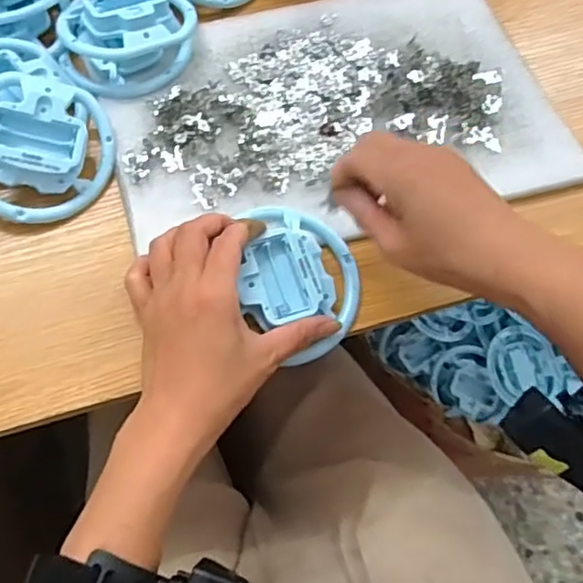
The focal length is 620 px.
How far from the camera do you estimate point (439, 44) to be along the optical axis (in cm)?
48.3

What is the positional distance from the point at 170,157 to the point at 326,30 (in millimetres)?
173

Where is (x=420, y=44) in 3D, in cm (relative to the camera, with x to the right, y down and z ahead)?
(10.3, -19.8, 48.1)

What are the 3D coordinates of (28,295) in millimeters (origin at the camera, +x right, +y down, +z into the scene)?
(-170, 2, 386)

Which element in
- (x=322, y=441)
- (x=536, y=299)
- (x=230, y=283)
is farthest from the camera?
(x=322, y=441)

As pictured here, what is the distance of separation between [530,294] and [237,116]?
0.783ft

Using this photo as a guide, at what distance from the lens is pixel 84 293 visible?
0.392 metres

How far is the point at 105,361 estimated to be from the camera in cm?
37.9

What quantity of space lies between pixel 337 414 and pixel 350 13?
0.341 metres

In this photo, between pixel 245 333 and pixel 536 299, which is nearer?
pixel 536 299

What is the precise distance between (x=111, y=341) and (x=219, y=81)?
0.682ft

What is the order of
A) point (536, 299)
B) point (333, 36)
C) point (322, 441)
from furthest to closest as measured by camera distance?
point (322, 441), point (333, 36), point (536, 299)

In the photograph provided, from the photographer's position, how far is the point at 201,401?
33.7 cm

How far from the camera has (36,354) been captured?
376 millimetres

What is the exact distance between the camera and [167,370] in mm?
348

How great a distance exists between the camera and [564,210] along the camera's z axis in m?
0.473

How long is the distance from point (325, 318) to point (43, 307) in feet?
0.588

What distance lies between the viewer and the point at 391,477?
52.7 centimetres

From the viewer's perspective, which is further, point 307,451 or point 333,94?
point 307,451

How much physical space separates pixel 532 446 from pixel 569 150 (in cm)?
23.5

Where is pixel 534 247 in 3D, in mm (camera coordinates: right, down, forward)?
(120, -23, 319)

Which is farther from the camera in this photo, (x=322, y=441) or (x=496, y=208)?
(x=322, y=441)

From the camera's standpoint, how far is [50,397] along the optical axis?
0.369m
